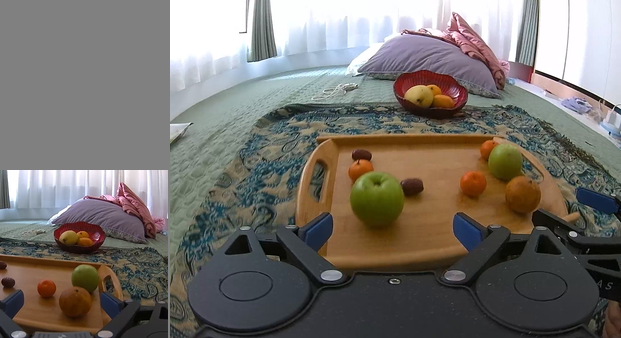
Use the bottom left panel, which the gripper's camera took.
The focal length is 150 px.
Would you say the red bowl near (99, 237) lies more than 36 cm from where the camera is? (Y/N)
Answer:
Y
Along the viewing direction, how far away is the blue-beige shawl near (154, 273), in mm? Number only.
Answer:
418
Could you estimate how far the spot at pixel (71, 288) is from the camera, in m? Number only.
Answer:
0.232
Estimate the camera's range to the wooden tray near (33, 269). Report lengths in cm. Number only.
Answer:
37.8
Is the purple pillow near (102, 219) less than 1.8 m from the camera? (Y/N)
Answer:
Y
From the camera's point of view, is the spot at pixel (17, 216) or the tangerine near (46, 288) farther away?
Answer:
spot at pixel (17, 216)
